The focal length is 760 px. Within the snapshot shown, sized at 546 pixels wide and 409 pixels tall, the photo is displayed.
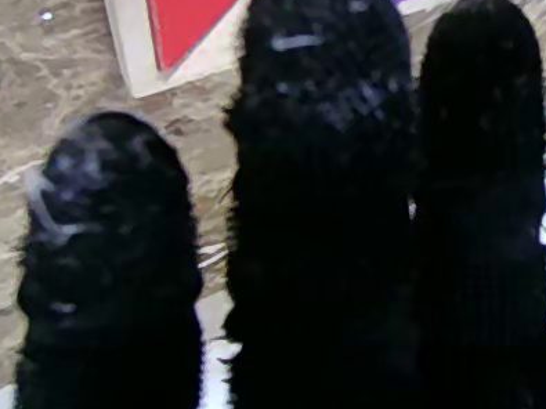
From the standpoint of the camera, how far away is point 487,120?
9.6 centimetres

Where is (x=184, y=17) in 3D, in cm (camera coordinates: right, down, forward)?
(-2.8, -6.4, 26.5)

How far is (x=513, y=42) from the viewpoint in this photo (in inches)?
3.76

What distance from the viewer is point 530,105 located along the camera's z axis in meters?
0.097

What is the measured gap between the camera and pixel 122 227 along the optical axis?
89mm

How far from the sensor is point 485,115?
0.316 feet

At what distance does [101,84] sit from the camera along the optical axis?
0.299m

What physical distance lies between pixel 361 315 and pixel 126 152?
3.2 cm

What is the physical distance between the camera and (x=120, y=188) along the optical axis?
89 millimetres

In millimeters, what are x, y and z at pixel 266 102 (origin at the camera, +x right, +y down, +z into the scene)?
(0, -11, 82)

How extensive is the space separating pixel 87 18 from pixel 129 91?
0.150 ft

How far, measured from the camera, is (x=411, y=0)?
317mm

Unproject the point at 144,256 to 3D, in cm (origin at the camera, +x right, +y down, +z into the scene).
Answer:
(-1.4, 0.6, 9.1)

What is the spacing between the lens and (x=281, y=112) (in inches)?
3.20
